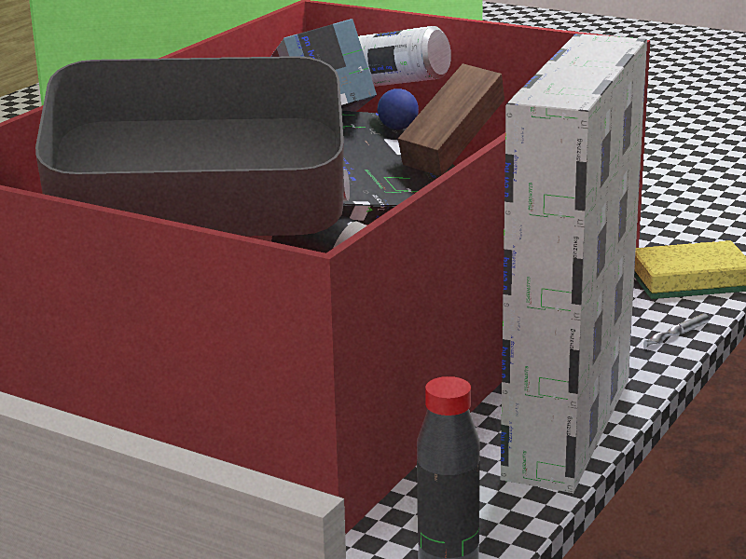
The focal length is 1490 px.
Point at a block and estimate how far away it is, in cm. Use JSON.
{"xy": [451, 119], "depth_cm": 138.5}
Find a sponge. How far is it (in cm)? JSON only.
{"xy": [690, 269], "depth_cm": 142.5}
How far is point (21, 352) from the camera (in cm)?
116.9
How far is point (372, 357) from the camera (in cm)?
106.1
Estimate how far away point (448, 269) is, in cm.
114.5
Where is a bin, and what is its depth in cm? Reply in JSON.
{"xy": [198, 135], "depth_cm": 128.5}
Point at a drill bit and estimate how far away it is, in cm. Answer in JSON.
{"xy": [678, 330], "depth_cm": 135.3}
